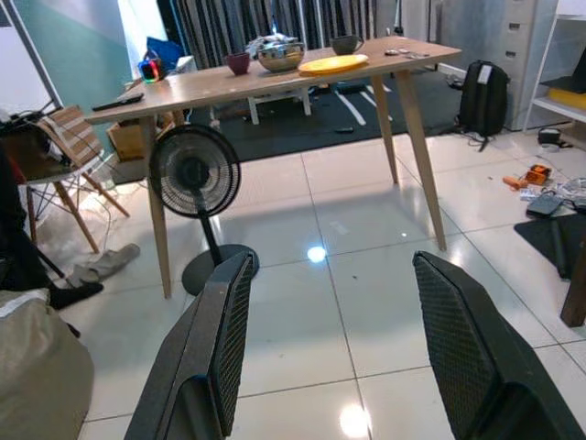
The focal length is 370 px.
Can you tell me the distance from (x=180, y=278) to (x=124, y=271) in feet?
0.933

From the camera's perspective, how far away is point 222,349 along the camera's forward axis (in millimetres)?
73

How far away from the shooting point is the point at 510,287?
1179 millimetres

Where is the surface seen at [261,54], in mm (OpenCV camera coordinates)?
(-102, -507, 1185)

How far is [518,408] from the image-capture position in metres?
0.066

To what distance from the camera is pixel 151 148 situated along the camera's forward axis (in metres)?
1.230

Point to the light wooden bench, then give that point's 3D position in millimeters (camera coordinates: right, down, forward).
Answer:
(274, 77), at (-59, -416, 1137)

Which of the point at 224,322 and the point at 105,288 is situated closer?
the point at 224,322

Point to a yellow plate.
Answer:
(333,64)

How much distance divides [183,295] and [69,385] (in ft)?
1.547

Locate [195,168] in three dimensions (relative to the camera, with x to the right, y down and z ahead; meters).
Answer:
(-0.333, -0.154, 1.264)

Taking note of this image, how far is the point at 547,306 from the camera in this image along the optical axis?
1.092m

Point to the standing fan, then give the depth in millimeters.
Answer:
(195, 174), 1265 millimeters

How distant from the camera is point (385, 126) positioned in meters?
1.700

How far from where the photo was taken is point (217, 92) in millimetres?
1079

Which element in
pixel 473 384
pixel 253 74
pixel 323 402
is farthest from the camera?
pixel 253 74

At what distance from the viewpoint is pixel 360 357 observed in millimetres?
1036

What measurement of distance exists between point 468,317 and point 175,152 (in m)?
1.265

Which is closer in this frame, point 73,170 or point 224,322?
point 224,322

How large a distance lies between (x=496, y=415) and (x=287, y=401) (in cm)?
99.5
